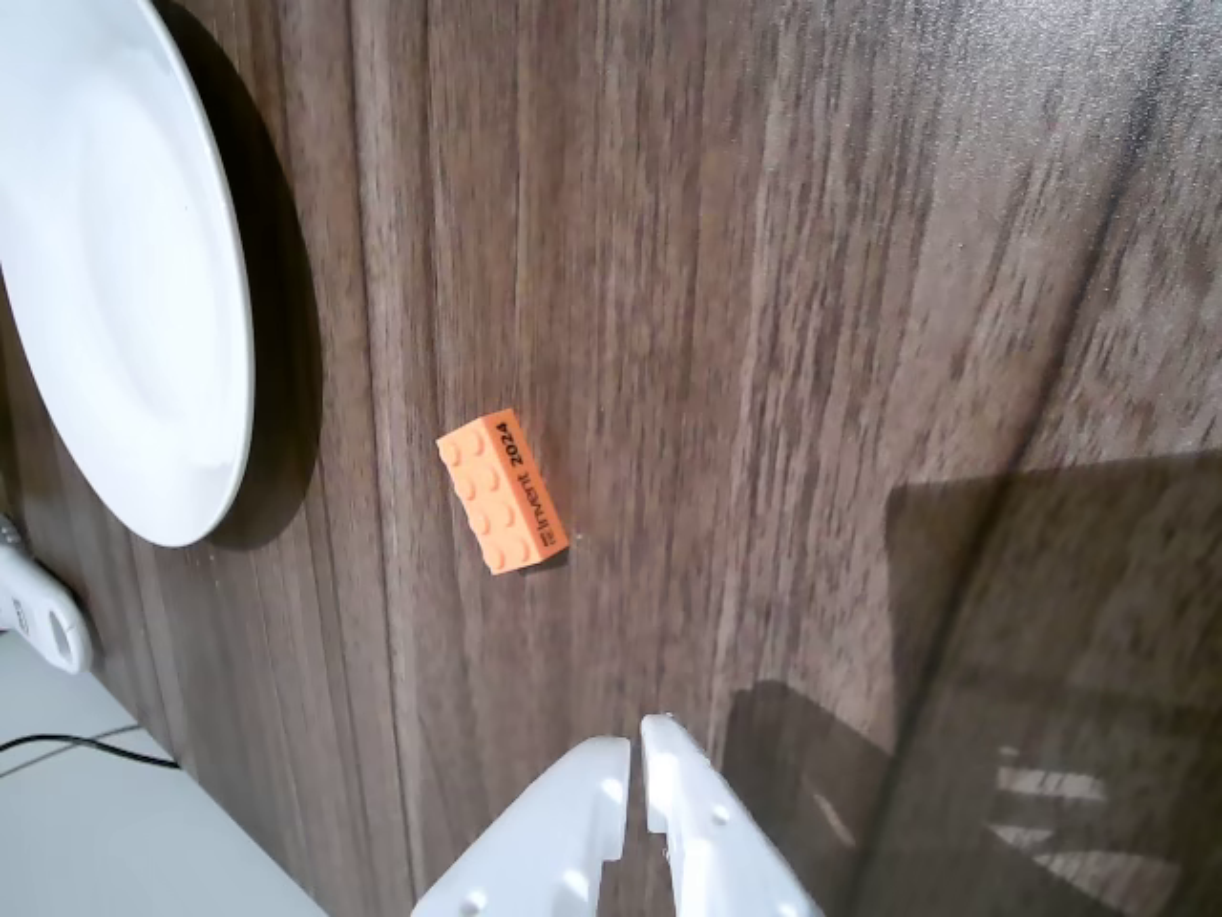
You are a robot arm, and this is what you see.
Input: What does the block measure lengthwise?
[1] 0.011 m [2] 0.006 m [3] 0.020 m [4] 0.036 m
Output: 4
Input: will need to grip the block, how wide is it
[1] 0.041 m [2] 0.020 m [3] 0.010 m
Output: 2
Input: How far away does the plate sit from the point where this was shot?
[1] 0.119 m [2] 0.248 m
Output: 2
